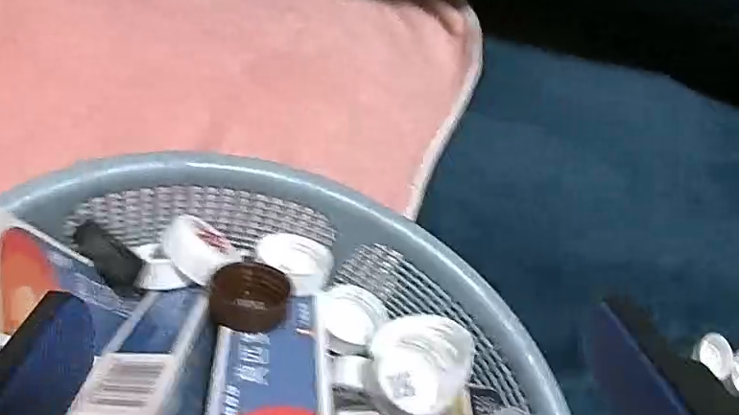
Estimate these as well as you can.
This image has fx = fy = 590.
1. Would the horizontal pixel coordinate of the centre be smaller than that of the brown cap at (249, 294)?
No
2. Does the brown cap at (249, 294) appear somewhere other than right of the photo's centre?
Yes
